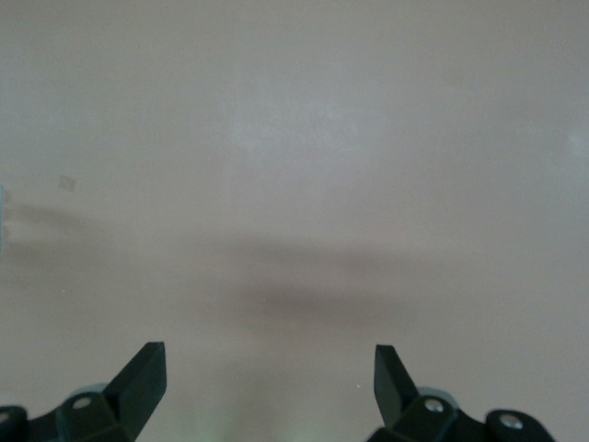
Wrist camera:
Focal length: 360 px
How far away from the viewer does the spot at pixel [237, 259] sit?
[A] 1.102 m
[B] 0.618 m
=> [B] 0.618 m
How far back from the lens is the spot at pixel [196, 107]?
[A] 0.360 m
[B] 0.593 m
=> [B] 0.593 m
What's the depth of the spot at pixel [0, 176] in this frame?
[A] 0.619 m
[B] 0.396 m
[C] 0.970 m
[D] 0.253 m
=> [A] 0.619 m
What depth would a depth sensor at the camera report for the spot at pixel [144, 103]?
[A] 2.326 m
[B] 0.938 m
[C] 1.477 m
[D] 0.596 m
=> [D] 0.596 m
